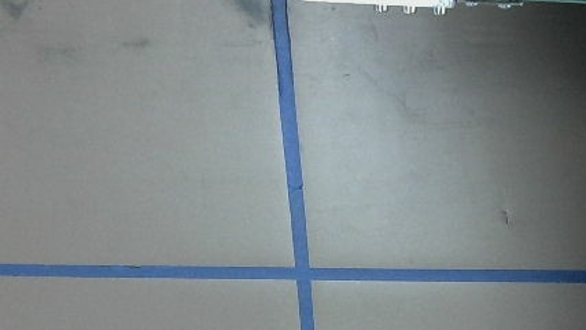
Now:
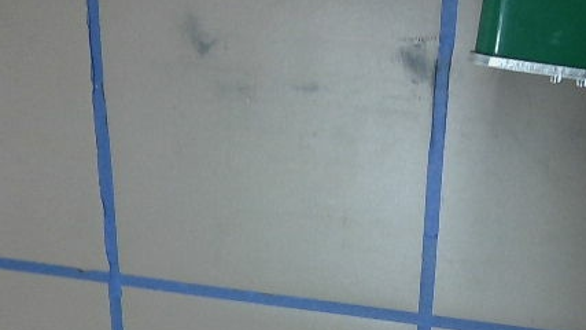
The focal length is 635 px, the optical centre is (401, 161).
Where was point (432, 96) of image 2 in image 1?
[273, 40]
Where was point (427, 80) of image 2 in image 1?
[265, 22]
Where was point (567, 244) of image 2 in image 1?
[435, 180]
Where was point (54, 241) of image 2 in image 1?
out of view
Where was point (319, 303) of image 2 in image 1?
[191, 270]
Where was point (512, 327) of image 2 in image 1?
[392, 271]
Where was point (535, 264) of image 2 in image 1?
[406, 205]
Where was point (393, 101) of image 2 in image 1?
[232, 48]
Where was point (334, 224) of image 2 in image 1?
[192, 187]
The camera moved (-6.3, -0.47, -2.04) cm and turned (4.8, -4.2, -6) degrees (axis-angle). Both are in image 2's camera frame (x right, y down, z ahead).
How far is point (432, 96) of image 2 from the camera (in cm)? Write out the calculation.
Same point in image 1: (273, 40)
Lens distortion: small
Corrected for the turn = (273, 40) rotated by (-4.8, 4.2, 6) degrees = (332, 85)
Disparity in x = 332 - 432 = -100 px
Pixels from centre = 332 - 401 = -69 px
Depth = (focal length × move right - pixels from centre × move ahead) / disparity = (635 × (-6.3) - (-69) × (-2.04)) / (-100) = (-4000.5 - 140.76) / (-100) = -4141.26 / (-100) = 41.4 cm
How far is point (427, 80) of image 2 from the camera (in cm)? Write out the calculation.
Same point in image 1: (265, 22)
Lens distortion: small
Corrected for the turn = (265, 22) rotated by (-4.8, 4.2, 6) degrees = (327, 68)
Disparity in x = 327 - 427 = -100 px
Pixels from centre = 327 - 401 = -74 px
Depth = (focal length × move right - pixels from centre × move ahead) / disparity = (635 × (-6.3) - (-74) × (-2.04)) / (-100) = (-4000.5 - 150.96) / (-100) = -4151.46 / (-100) = 41.5 cm
